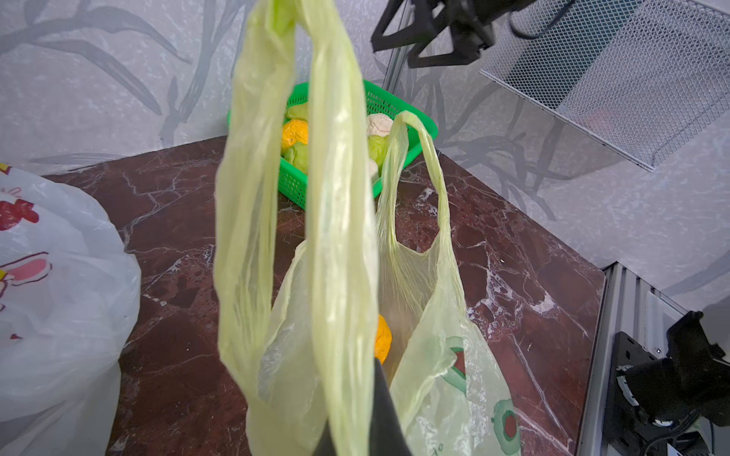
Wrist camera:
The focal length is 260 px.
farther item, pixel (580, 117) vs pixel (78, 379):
pixel (580, 117)
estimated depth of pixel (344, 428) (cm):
6
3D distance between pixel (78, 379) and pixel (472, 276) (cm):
47
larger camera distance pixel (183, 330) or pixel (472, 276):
pixel (472, 276)
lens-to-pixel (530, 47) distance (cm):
48
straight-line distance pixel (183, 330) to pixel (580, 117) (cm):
69
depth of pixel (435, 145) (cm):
80
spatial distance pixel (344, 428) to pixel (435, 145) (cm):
83
